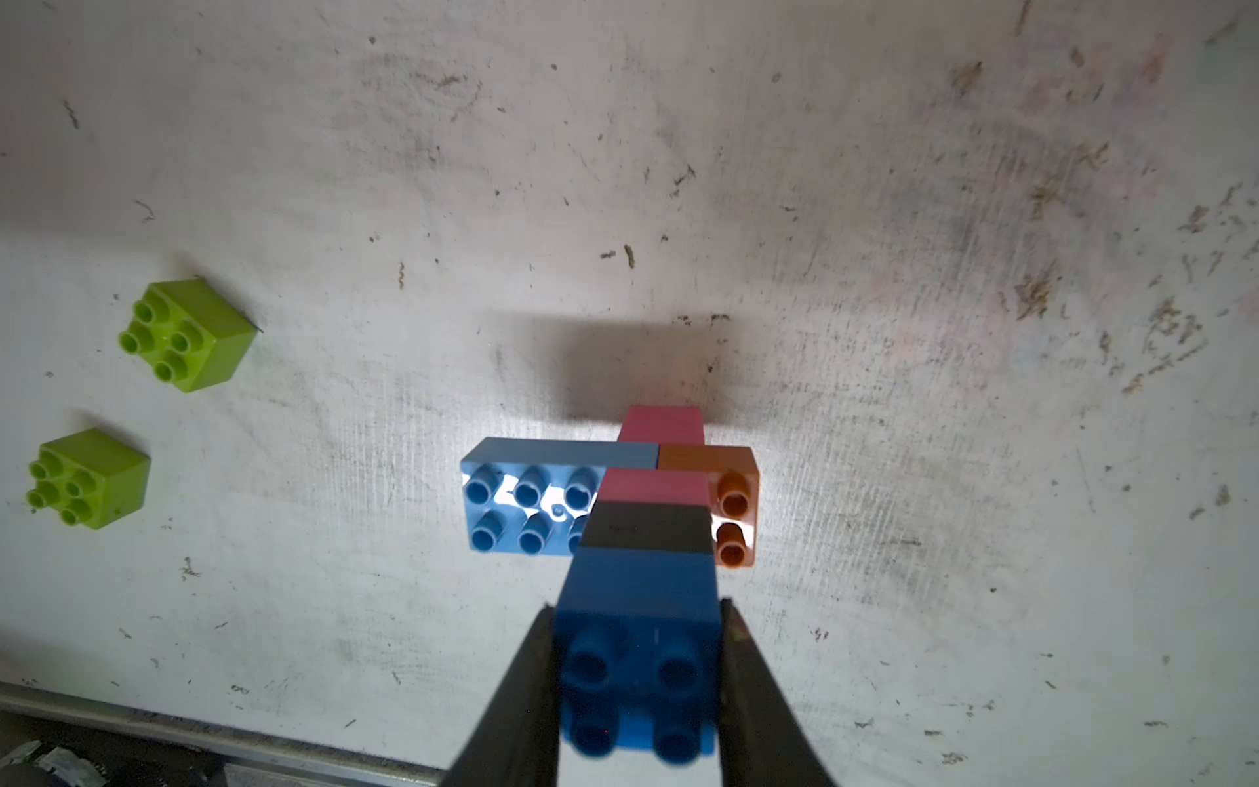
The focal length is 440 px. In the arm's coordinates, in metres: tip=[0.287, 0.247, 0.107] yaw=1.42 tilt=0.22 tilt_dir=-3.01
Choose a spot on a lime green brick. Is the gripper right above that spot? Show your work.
Lime green brick: at (190, 334)
Where the gripper would land: (642, 635)
Offset right in the image ~ -0.189 m
Offset up in the image ~ 0.045 m
Image right, in the arm's axes = (cos(yaw), sin(yaw)) = (cos(1.42), sin(1.42)) = (0.150, 0.989)
Image up, in the arm's axes = (-sin(yaw), cos(yaw)) = (-0.989, 0.150)
Move = offset right * image right + offset up * image up = -0.189 * (0.150, 0.989) + 0.045 * (-0.989, 0.150) = (-0.073, -0.180) m
New position = tip + move = (0.287, 0.247) + (-0.073, -0.180) = (0.214, 0.067) m
Length of the move = sqrt((-0.073)**2 + (-0.180)**2) = 0.194 m
Lined up (within 0.02 m)? 0.194 >= 0.02, so no
